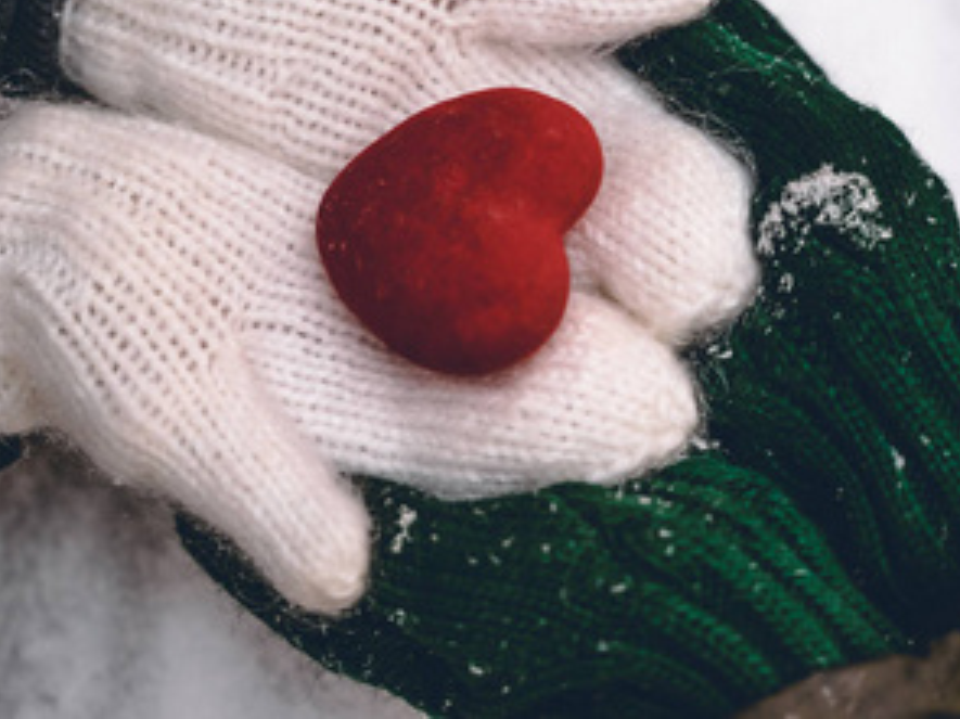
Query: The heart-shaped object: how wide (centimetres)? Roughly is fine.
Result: The estimated width of the heart-shaped object is 8 cm.
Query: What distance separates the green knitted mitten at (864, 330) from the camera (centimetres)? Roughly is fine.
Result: The range from the camera to the green knitted mitten at (864, 330) is 54 cm.
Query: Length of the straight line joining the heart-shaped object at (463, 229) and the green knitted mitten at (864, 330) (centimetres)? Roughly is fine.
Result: As the crow flies, the heart-shaped object at (463, 229) to the green knitted mitten at (864, 330) is 12 cm.
